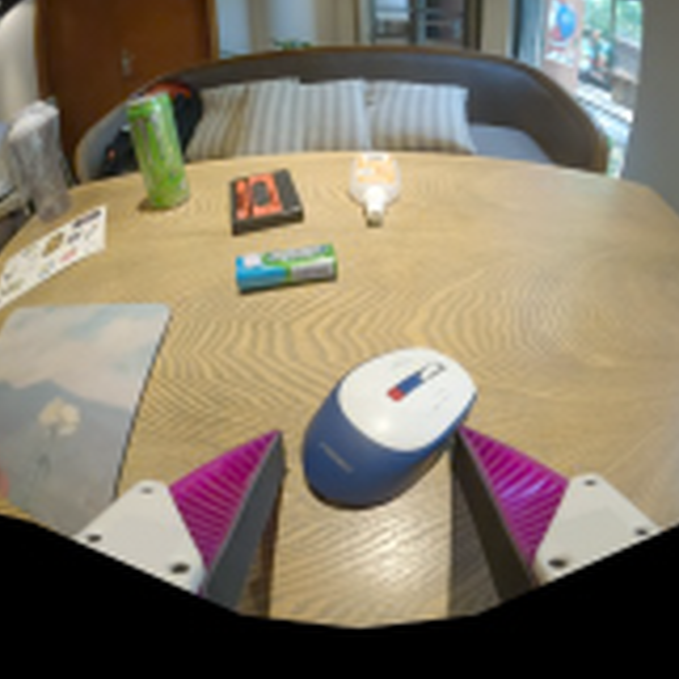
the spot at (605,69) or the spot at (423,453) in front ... The spot at (423,453)
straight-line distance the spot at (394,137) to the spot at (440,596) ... 1.10 metres
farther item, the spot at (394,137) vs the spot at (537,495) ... The spot at (394,137)
